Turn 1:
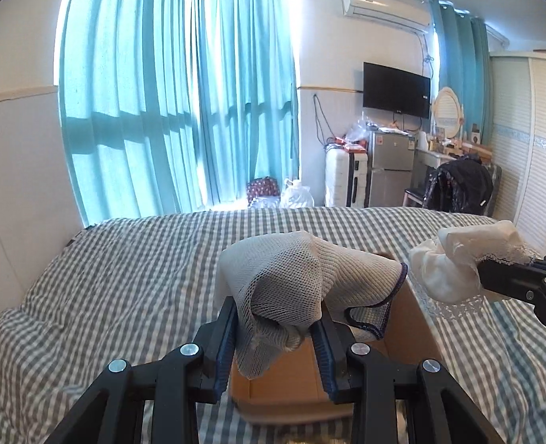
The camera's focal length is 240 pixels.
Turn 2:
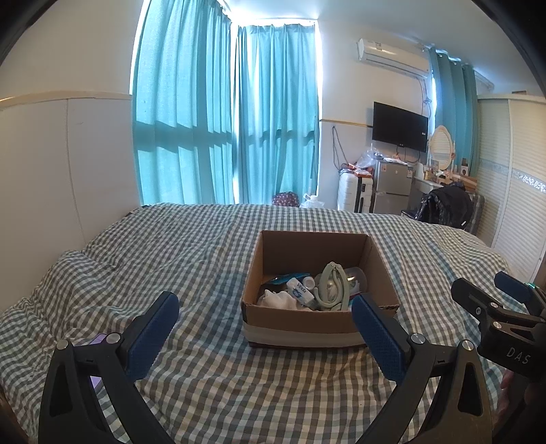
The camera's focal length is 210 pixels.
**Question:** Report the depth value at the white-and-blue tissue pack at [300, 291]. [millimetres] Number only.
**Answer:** 316

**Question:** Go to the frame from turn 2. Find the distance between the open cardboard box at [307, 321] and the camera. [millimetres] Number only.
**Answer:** 246

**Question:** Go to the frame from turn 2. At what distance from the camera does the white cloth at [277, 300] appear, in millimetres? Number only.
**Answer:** 298

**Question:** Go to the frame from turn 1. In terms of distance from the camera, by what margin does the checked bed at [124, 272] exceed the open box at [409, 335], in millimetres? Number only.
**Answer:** 211

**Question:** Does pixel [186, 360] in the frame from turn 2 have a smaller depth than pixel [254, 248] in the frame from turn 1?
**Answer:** nope

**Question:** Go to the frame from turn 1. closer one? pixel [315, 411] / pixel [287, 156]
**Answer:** pixel [315, 411]

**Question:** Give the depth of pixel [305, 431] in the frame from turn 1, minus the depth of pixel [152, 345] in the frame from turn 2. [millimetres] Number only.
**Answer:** 135

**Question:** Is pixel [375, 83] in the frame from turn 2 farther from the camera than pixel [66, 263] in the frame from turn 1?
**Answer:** yep

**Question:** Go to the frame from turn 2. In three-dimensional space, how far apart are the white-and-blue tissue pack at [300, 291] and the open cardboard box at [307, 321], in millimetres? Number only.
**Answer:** 74

